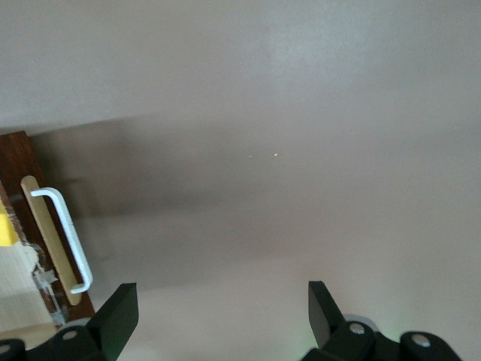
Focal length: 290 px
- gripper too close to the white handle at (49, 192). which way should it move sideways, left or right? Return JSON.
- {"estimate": "right"}
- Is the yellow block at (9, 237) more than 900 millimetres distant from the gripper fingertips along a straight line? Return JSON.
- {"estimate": false}
